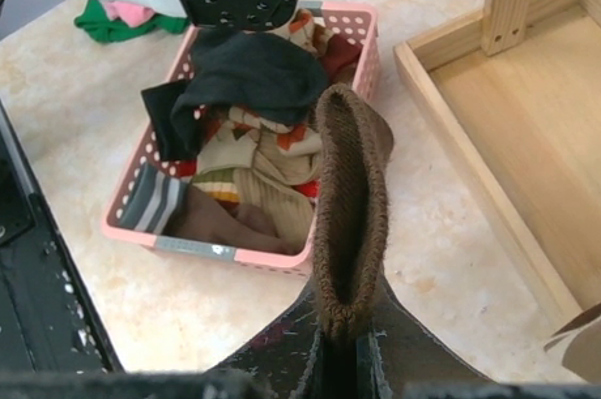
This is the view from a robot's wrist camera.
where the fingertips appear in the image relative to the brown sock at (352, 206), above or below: below
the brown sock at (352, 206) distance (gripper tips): 0.038 metres
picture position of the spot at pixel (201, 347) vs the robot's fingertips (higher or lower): lower
